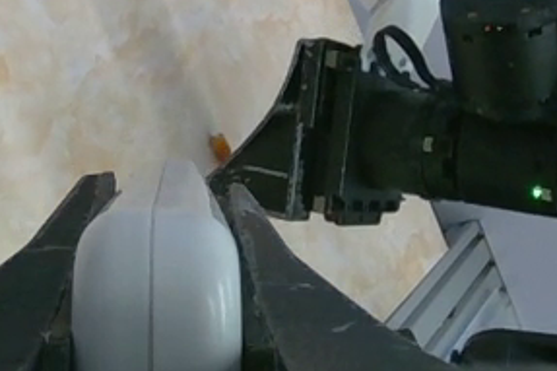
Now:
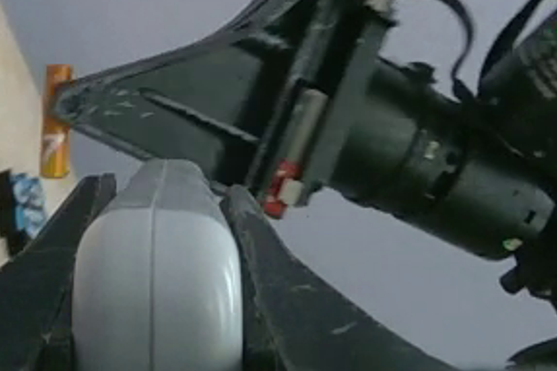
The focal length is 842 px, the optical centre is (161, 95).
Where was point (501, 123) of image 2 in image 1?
moved
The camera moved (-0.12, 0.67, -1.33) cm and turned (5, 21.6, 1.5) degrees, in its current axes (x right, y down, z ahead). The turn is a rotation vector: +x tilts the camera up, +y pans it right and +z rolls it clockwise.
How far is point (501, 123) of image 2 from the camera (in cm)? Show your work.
Same point in image 1: it moved, so can't triangulate
Depth ≈ 32.7 cm
